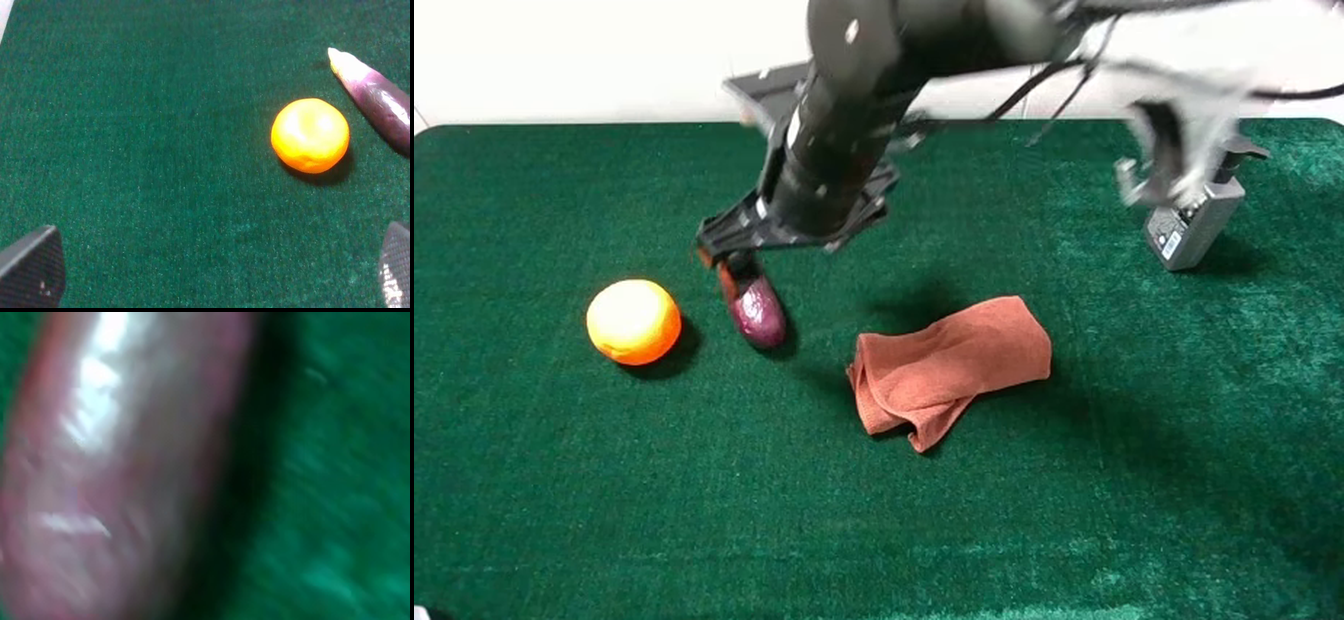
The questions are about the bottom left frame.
Which is further off, the eggplant at (152,351) or pixel (316,467)?
Answer: pixel (316,467)
Using depth, how far is pixel (205,393) from the eggplant at (152,351)?
Answer: 12 millimetres
How far back from the lens is pixel (120,479)?
Answer: 161 millimetres
I need to know if pixel (153,599) is closer than 70 millimetres to the camera. Write 1 for yes and 0 for no.
Answer: 0
Check whether the distance from the camera to pixel (202,458) is below 70 millimetres. Write 1 for yes and 0 for no.
Answer: 0
